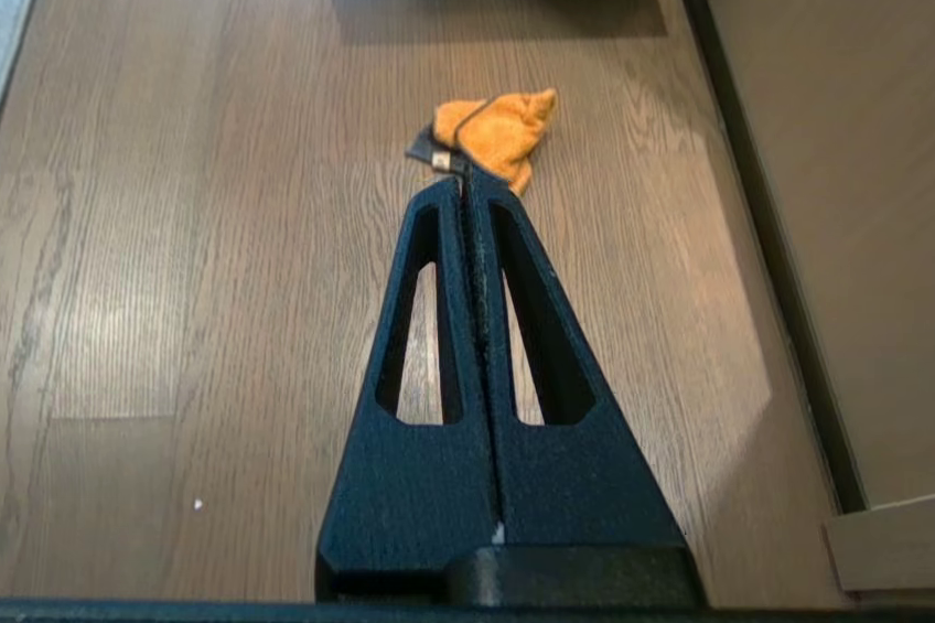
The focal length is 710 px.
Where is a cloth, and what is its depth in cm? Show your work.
Pixel: (495, 130)
Edges: (437, 106), (540, 144)
Size in pixels = √((540 − 437)² + (144 − 106)²) = 110 px
True size ≈ 13.2 cm
Depth = focal length × true size ÷ size in pixels = 710 × 13.2 ÷ 110 = 85.2 cm
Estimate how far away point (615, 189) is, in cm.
83.5
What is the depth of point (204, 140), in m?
0.874
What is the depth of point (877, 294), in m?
0.607
